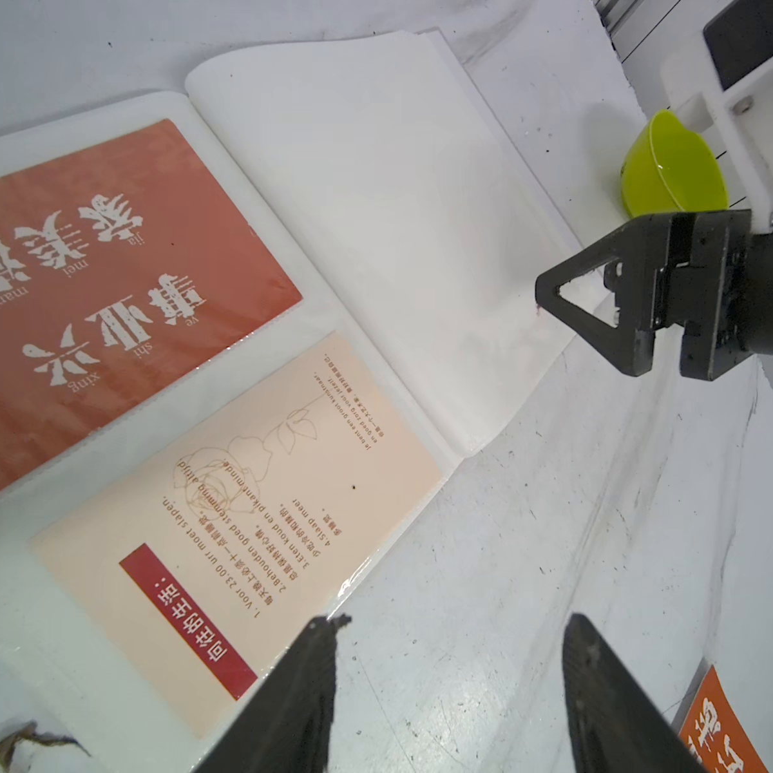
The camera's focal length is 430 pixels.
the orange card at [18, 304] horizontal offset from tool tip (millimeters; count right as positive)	-164
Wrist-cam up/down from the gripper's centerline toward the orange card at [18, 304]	up
